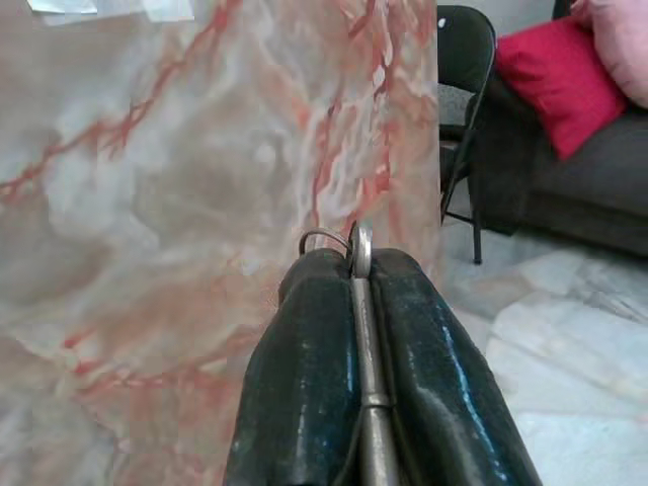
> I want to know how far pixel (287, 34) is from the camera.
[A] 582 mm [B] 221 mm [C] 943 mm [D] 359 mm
[D]
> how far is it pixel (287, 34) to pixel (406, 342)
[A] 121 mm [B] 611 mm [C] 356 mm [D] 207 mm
[C]
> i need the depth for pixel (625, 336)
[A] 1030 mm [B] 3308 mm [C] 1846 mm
[A]
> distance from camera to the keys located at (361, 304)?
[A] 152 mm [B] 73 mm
[B]
